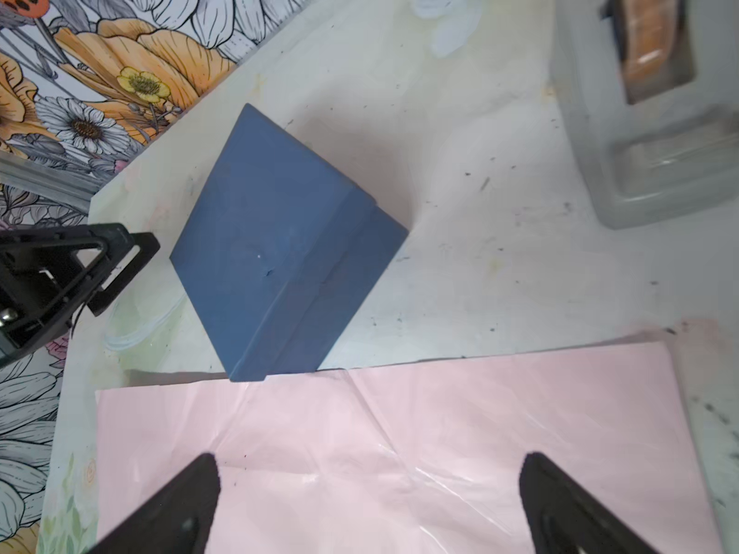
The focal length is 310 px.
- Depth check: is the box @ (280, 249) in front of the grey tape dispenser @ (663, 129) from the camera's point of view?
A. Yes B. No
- B.
